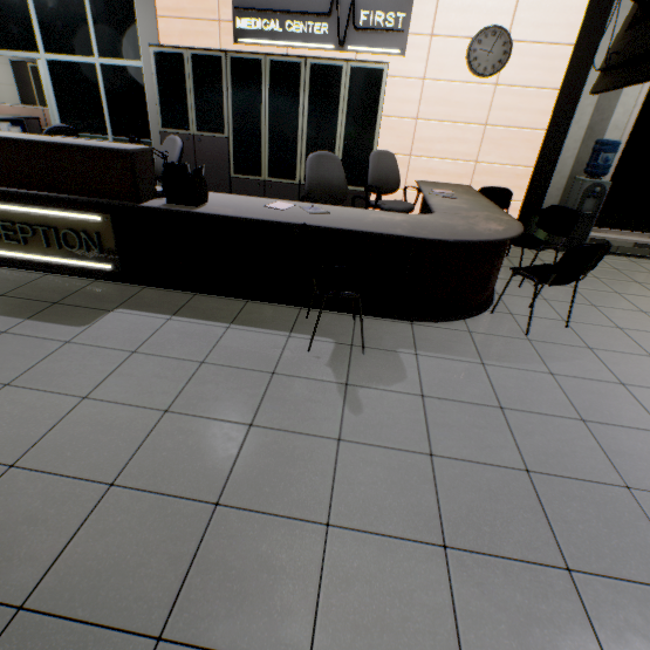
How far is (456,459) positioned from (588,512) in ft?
2.03

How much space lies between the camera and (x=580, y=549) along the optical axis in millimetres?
1638

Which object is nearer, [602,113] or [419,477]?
[419,477]

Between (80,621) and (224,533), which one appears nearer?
(80,621)

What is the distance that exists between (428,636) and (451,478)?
73cm

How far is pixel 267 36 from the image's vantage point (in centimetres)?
532

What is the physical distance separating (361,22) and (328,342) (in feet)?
15.6

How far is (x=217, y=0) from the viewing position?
5231 mm

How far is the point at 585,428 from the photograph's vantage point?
2.33 m

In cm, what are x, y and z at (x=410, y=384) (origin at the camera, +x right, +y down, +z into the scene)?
(58, 41, 256)

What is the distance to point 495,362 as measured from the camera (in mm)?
2899

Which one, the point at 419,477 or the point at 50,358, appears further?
the point at 50,358

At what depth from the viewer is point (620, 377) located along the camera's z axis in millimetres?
2863

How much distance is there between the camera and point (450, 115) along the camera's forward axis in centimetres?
553

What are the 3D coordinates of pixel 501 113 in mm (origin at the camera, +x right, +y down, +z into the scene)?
(2543, -3053, 5438)

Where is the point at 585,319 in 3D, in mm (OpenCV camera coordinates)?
(2562, -56, 3738)

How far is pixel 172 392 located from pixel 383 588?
155cm

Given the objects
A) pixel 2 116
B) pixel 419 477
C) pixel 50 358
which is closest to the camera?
pixel 419 477

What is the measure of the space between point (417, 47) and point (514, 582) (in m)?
6.14

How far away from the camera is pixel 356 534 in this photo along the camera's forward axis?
1.60 m

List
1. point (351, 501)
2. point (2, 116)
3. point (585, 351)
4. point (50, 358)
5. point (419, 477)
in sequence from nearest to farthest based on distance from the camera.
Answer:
1. point (351, 501)
2. point (419, 477)
3. point (50, 358)
4. point (585, 351)
5. point (2, 116)

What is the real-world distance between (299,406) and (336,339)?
2.83ft

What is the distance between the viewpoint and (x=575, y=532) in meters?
1.71
